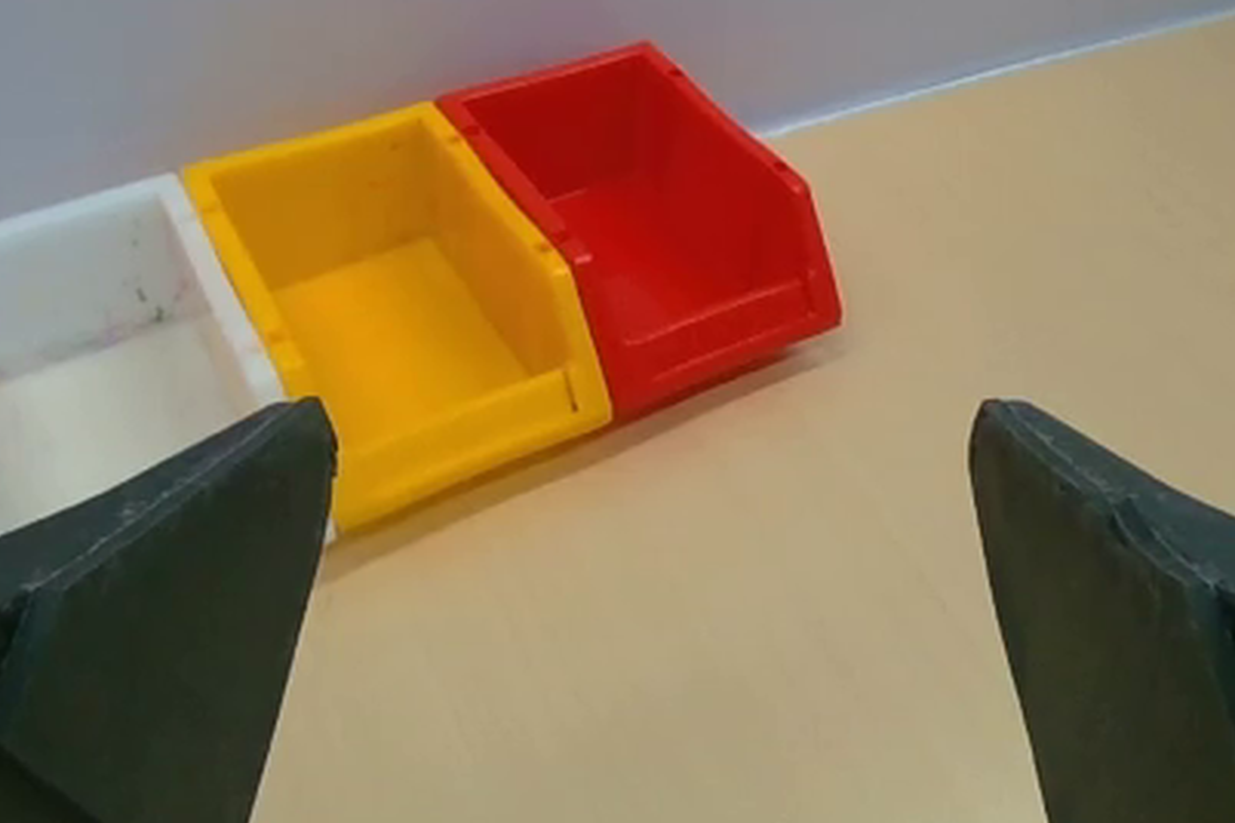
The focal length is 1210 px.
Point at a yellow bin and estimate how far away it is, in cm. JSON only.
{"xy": [403, 296], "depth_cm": 58.9}
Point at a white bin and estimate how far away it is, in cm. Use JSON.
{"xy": [69, 342], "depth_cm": 54.6}
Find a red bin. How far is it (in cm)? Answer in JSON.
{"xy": [683, 228], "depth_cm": 62.8}
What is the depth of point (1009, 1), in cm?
74.5
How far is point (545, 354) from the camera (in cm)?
52.5
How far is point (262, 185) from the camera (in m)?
0.551
